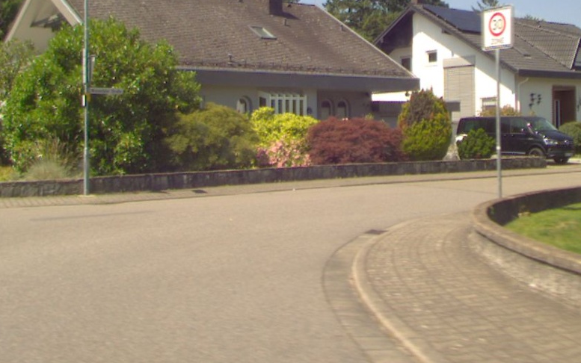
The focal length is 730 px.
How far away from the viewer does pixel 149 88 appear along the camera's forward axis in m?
20.6

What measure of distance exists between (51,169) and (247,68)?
9.23m

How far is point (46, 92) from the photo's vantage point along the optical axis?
20.9 meters

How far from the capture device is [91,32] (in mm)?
21420

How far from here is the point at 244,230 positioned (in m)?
11.4

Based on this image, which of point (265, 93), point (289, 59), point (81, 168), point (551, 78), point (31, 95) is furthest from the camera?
point (551, 78)

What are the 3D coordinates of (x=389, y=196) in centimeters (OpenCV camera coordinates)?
(229, 31, 1691)

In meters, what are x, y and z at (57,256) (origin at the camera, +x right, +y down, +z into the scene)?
(-2.79, 0.85, 8.98)

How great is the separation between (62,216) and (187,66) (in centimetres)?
1221

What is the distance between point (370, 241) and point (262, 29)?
69.8 ft

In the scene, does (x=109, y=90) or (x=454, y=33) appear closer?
(x=109, y=90)

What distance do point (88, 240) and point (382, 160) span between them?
14429mm

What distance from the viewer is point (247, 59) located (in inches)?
1074

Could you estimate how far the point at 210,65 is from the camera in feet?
83.8

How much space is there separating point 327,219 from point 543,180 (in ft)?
37.2

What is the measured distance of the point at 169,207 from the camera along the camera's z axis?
15.0 meters

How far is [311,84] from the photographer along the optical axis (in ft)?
91.2

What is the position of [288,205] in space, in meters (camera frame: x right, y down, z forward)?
(-0.04, 0.46, 14.98)

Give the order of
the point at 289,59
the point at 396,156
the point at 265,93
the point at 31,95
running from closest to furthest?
1. the point at 31,95
2. the point at 396,156
3. the point at 265,93
4. the point at 289,59

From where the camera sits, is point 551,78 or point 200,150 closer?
point 200,150

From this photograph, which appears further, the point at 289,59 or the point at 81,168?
the point at 289,59

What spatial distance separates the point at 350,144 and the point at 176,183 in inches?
250

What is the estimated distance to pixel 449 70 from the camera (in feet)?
132
